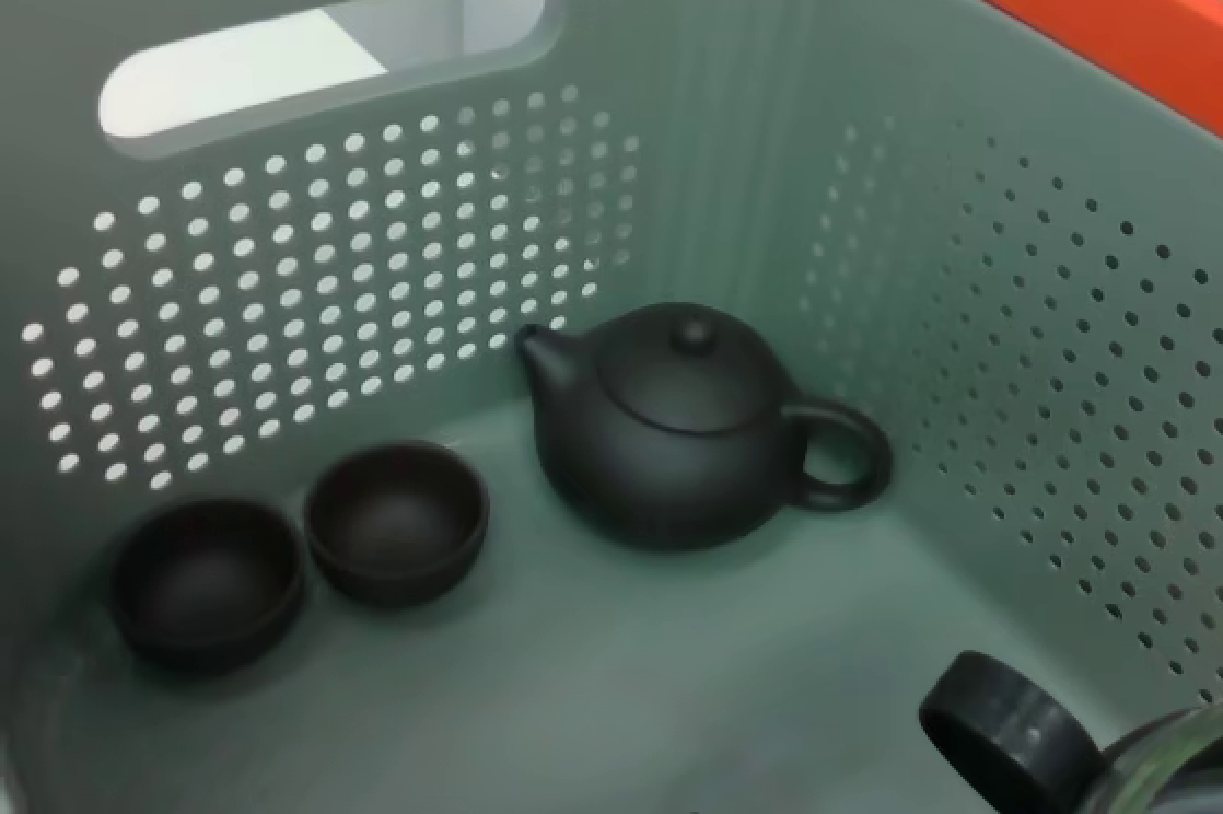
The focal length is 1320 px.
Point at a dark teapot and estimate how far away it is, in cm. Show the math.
Pixel: (681, 454)
Edge pixels: (536, 449), (832, 401)
Span in the image = sqrt((832 - 536)**2 + (449 - 401)**2) = 300 px
Real span ~ 8.8 cm
Depth = focal length * real span / span in the image = 1320 * 8.8 / 300 = 38.7 cm
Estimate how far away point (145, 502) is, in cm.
34.7
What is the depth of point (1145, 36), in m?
0.289
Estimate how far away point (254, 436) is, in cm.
36.0
